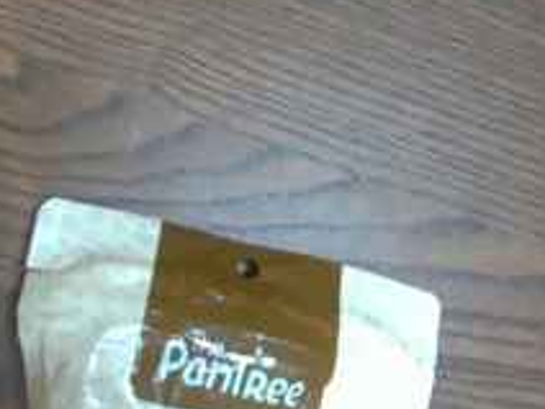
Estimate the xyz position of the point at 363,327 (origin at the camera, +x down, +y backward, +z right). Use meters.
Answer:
(0.045, -0.306, 0.032)

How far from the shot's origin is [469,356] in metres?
0.332

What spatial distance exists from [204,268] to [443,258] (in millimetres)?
97

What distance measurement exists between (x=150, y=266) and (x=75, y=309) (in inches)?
1.19

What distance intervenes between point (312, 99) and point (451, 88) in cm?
5.6

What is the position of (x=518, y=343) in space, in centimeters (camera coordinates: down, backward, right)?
(5.4, -33.7, 9.3)

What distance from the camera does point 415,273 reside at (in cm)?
32.9

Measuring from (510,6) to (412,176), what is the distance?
0.079 meters

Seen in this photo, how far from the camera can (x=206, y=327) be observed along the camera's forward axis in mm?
282

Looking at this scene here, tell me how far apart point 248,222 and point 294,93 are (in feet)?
0.171

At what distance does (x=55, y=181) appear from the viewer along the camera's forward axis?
11.75 inches

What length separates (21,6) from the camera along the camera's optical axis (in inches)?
11.90

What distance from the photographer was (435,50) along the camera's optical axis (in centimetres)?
34.1

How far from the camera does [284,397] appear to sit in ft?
0.942

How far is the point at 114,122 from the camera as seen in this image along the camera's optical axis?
0.306m

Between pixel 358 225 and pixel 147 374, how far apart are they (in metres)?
0.103

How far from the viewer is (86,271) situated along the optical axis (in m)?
0.280

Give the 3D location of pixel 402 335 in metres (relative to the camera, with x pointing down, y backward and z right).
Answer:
(0.049, -0.315, 0.047)
